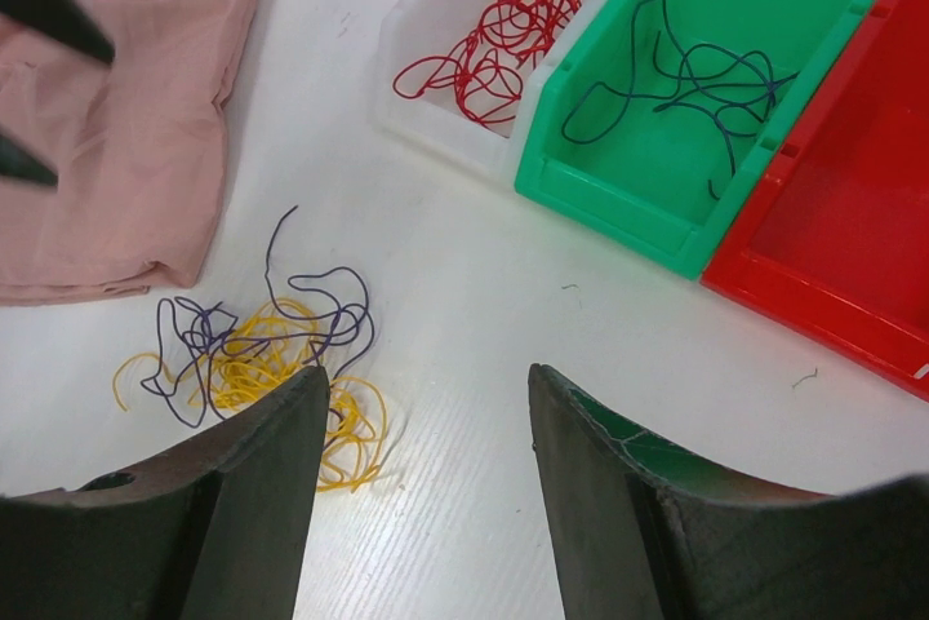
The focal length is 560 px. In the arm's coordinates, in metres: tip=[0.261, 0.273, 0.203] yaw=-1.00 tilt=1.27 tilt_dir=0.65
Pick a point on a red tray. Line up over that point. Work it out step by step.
Red tray: at (849, 255)
Where the gripper would land: (512, 456)
Offset right in the picture ≈ 0.196 m
Offset up in the picture ≈ 0.105 m
Picture right, in the arm's axes = (cos(yaw), sin(yaw)) = (cos(-1.00), sin(-1.00)) = (0.540, -0.841)
Picture up, in the arm's axes = (-sin(yaw), cos(yaw)) = (0.841, 0.540)
Move = offset right × picture right + offset up × picture up = 0.196 × (0.540, -0.841) + 0.105 × (0.841, 0.540) = (0.194, -0.108) m
New position = tip + move = (0.261, 0.273) + (0.194, -0.108) = (0.455, 0.165) m
Distance to move = √(0.194² + (-0.108)²) = 0.222 m
Lined up already (within 0.02 m)? 0.222 ≥ 0.02, so no
